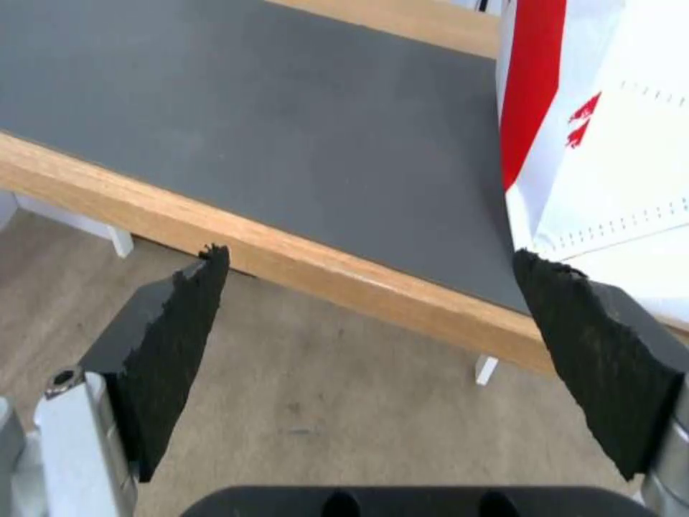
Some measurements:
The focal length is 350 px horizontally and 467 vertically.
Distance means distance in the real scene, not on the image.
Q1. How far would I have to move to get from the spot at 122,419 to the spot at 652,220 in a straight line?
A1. 10 inches

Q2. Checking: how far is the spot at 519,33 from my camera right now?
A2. 9 inches

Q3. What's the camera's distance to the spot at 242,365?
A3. 42 inches

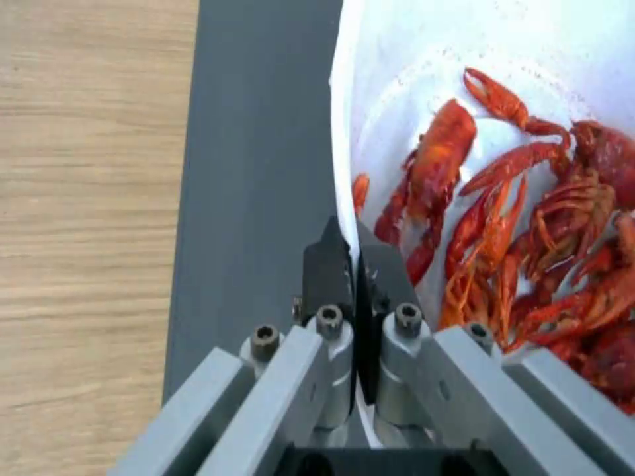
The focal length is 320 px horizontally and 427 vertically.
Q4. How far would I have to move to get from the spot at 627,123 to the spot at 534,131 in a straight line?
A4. 2 inches

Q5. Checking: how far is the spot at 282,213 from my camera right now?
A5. 9 inches

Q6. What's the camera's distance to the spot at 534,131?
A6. 8 inches

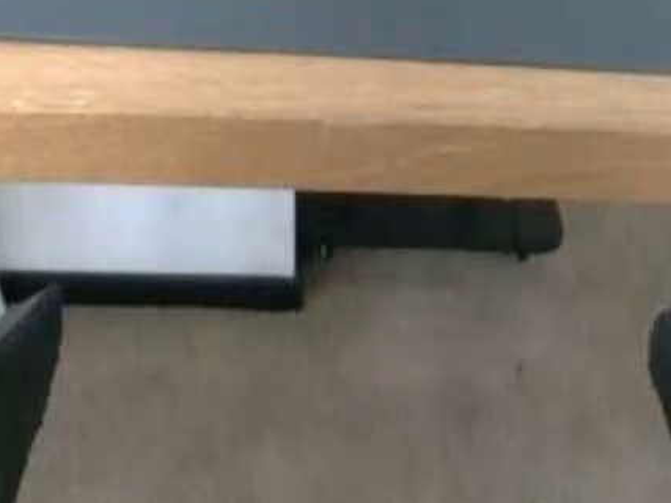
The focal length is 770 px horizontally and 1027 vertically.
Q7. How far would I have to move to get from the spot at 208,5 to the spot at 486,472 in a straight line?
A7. 35 inches

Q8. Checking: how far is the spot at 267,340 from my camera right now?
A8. 48 inches

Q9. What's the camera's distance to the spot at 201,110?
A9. 10 inches

